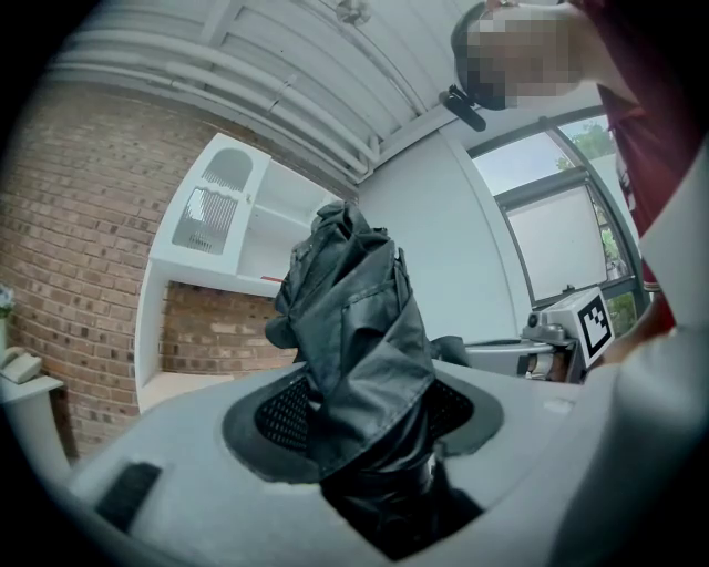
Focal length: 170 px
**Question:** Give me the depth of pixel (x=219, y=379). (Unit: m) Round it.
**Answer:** Its depth is about 0.53 m.

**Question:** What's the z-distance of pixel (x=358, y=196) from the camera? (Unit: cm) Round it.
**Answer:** The depth is 201 cm.

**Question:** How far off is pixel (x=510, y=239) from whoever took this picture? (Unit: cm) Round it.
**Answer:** Close to 83 cm.

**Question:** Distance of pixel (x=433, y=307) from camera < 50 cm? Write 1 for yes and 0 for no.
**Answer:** 0

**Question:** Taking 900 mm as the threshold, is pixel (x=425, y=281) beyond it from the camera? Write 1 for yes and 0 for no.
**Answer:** 1

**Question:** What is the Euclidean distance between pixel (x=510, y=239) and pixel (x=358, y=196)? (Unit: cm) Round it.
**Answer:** I'd say 172 cm.

